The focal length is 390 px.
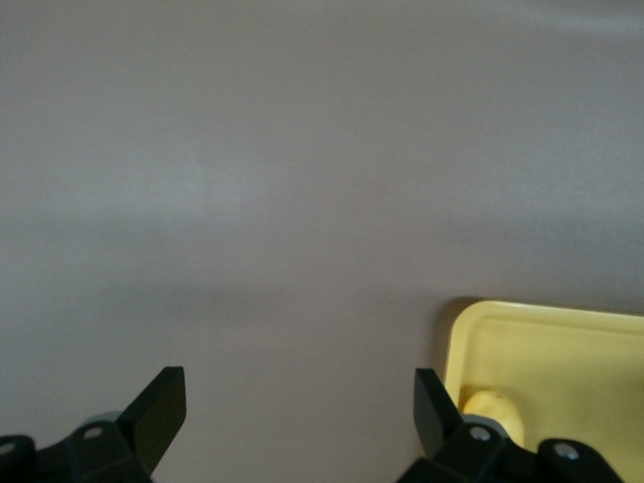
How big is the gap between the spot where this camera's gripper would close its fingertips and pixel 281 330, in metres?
0.266

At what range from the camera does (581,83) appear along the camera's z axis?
0.362 metres

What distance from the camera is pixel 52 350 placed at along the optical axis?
0.466 m

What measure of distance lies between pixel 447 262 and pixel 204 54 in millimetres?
332

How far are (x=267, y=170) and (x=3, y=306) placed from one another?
1.204 feet

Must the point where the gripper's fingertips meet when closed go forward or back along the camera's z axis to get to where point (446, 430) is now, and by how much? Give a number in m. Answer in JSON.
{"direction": "back", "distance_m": 0.050}

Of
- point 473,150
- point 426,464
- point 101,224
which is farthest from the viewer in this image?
point 101,224

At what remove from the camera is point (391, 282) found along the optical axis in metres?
0.405

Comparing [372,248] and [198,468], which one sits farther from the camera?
[198,468]

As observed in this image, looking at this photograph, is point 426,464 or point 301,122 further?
point 301,122

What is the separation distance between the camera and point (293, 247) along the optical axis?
414mm

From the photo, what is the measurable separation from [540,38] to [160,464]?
615mm

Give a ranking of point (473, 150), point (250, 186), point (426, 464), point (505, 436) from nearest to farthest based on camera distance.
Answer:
point (426, 464) → point (505, 436) → point (473, 150) → point (250, 186)

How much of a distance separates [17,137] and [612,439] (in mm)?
721

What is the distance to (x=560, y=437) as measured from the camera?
1.314 feet

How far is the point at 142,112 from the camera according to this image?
422mm

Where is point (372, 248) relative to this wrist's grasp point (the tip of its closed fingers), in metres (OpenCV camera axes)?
(0.060, -0.060, 0.239)

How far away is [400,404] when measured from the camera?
0.417 m

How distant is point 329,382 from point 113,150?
0.350 m

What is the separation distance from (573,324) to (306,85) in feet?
1.177

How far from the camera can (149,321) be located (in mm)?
445

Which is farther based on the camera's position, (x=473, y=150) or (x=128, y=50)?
(x=128, y=50)

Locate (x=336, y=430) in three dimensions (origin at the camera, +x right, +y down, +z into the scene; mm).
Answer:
(13, 204, 430)

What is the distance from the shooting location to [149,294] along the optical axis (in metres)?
0.441

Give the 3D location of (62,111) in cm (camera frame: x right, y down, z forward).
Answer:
(-29.4, -15.1, 43.4)

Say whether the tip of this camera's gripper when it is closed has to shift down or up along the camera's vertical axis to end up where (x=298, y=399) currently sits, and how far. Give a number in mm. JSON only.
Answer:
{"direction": "down", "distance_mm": 109}

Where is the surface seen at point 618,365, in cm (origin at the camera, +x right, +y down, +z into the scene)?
(29.2, 12.0, 38.5)
